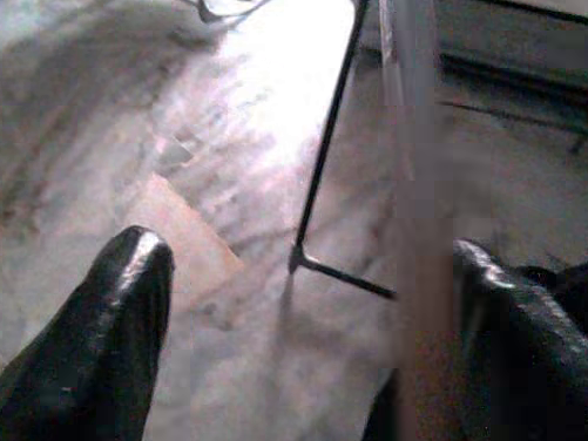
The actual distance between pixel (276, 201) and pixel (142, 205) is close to 11 inches.
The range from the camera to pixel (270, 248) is 37 inches.
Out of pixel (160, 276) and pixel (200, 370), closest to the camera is pixel (160, 276).
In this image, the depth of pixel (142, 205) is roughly 39 inches.
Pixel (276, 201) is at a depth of 40 inches.
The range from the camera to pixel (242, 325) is 33 inches.
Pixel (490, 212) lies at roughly 41 inches from the camera.
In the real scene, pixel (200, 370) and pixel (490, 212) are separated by 27 inches, point to point.
